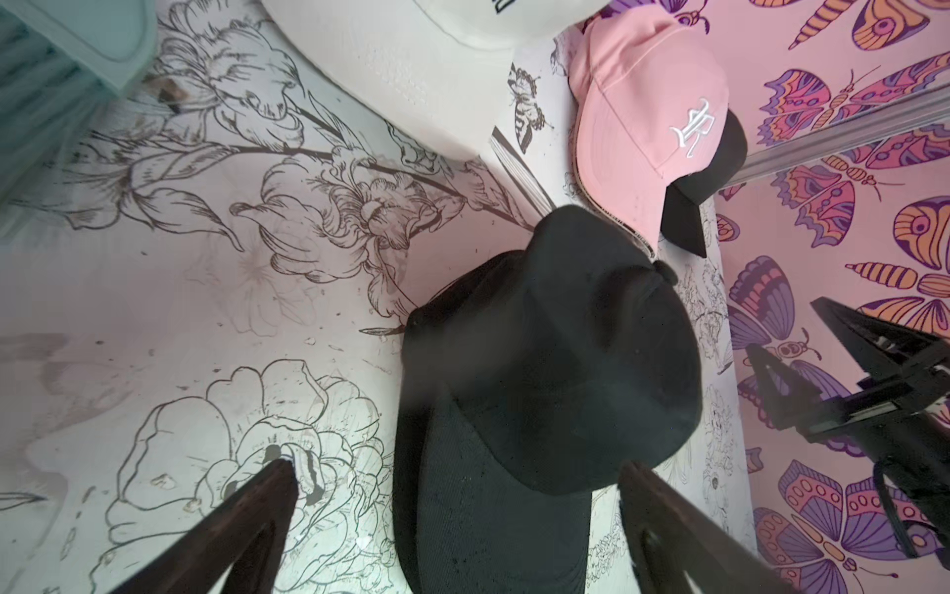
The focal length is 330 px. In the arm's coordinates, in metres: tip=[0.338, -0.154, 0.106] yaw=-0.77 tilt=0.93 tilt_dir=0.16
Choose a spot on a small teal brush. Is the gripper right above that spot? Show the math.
Small teal brush: pixel (78, 46)
Where the gripper would land: (338, 434)
Error right in the image ≈ -0.111 m
Error up in the image ≈ 0.135 m
Image right, in the arm's axes = (cos(yaw), sin(yaw)) = (cos(-0.77), sin(-0.77)) = (0.718, -0.696)
Image up, in the arm's axes = (-sin(yaw), cos(yaw)) = (0.696, 0.718)
Move = error right × image right + error up × image up = -0.111 × (0.718, -0.696) + 0.135 × (0.696, 0.718) = (0.014, 0.174) m
Goal = tip + move = (0.338, -0.154) + (0.014, 0.174) = (0.352, 0.020) m
Length of the move = √(0.014² + 0.174²) = 0.175 m
Lined up (within 0.02 m)? 0.175 ≥ 0.02, so no
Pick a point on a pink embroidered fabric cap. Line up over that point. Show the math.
Pink embroidered fabric cap: pixel (643, 102)
Where the gripper would land: (338, 434)
Error right in the image ≈ 0.245 m
Error up in the image ≈ 0.265 m
Image right, in the arm's axes = (cos(yaw), sin(yaw)) = (cos(-0.77), sin(-0.77)) = (0.718, -0.696)
Image up, in the arm's axes = (-sin(yaw), cos(yaw)) = (0.696, 0.718)
Move = error right × image right + error up × image up = 0.245 × (0.718, -0.696) + 0.265 × (0.696, 0.718) = (0.360, 0.020) m
Goal = tip + move = (0.338, -0.154) + (0.360, 0.020) = (0.698, -0.134) m
Length of the move = √(0.360² + 0.020²) = 0.361 m
Lined up before moving (within 0.02 m)? 0.361 ≥ 0.02, so no
